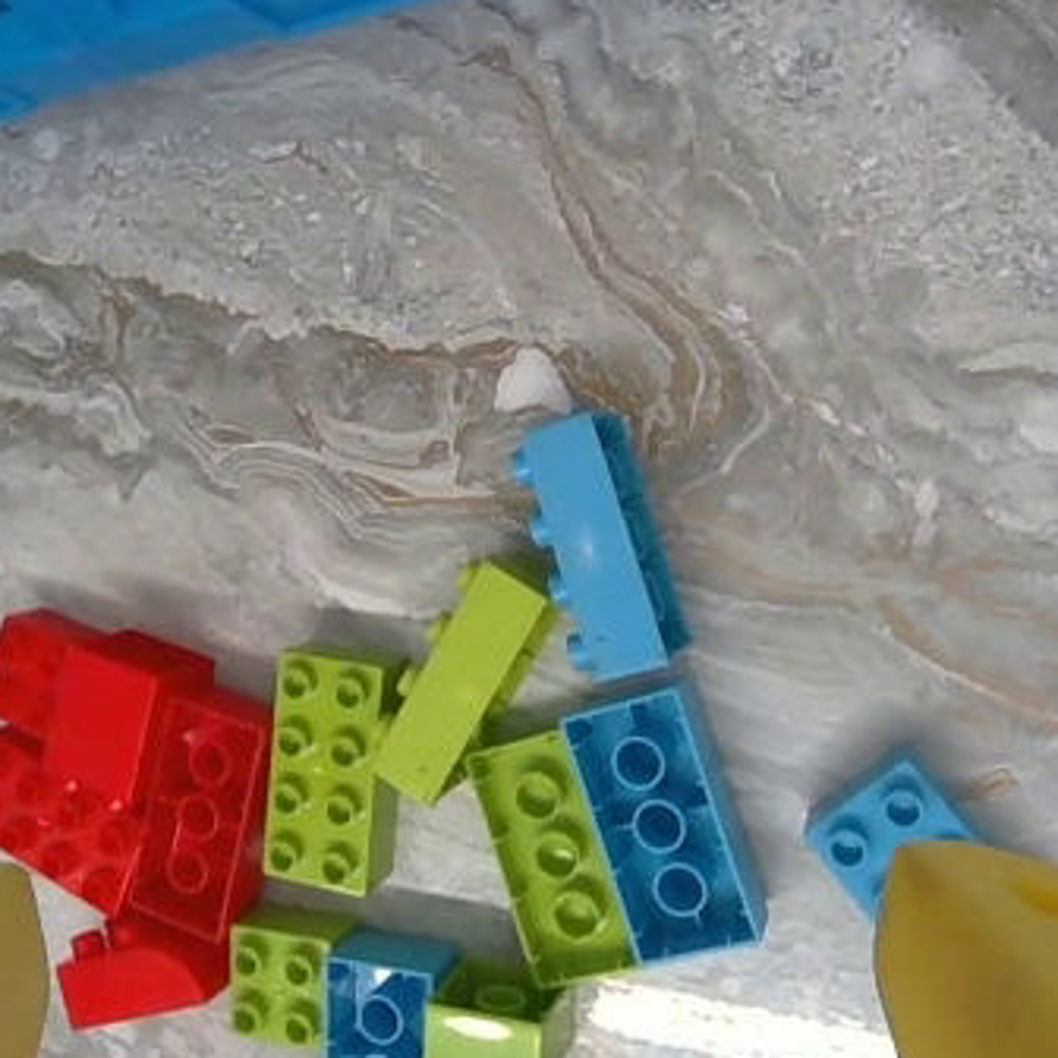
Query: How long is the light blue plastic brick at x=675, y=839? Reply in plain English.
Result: Estimated 2.5 inches.
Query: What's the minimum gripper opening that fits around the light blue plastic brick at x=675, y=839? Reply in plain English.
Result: Maybe 1.3 inches.
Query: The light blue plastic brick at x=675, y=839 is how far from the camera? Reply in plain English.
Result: It's 11.9 inches away.
